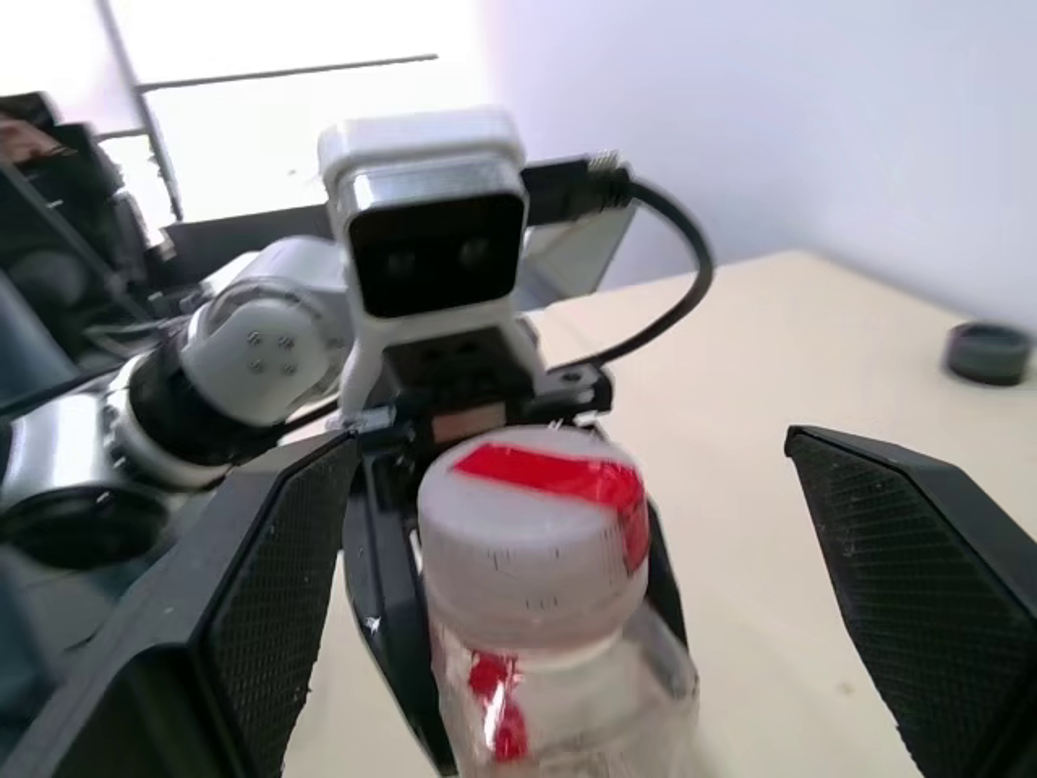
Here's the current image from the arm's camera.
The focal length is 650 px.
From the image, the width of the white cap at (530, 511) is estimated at 4 centimetres.
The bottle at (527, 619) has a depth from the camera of 9 centimetres.
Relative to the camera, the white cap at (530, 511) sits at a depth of 10 centimetres.
